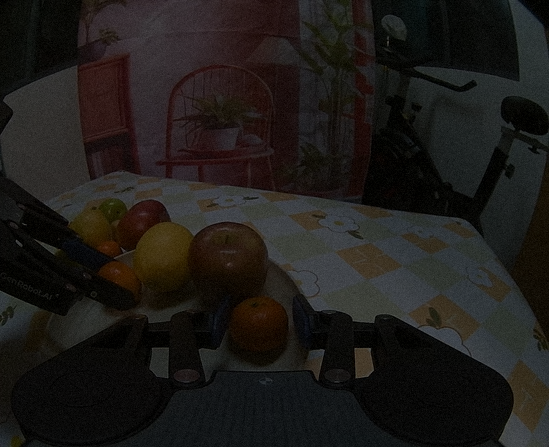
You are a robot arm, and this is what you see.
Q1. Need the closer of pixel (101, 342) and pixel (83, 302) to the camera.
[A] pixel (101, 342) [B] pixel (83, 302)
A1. [A] pixel (101, 342)

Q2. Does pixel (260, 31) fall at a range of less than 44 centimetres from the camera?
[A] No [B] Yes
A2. [A] No

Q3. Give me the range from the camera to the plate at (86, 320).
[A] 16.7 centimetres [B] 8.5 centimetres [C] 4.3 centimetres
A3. [A] 16.7 centimetres

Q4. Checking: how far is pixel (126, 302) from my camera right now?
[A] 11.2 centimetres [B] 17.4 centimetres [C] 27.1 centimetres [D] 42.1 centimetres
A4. [B] 17.4 centimetres

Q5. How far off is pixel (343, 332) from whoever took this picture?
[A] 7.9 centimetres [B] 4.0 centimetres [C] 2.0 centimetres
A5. [A] 7.9 centimetres

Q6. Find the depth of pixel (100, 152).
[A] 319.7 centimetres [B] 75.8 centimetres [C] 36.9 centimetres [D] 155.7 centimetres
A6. [B] 75.8 centimetres

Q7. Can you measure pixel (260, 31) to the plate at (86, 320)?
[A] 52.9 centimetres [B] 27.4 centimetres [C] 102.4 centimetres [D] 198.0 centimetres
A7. [C] 102.4 centimetres

